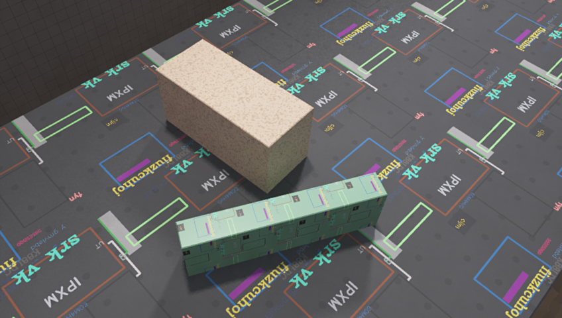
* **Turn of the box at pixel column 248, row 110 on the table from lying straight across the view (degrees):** 40
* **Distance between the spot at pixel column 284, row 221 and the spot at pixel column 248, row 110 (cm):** 11.6
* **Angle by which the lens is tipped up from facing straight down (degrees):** 38
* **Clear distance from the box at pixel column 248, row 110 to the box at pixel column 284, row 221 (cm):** 3.9
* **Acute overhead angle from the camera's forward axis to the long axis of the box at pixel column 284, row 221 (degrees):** 69
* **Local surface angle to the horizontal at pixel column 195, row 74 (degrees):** 0
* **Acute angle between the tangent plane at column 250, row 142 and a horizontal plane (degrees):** 90
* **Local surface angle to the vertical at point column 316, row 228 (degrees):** 0
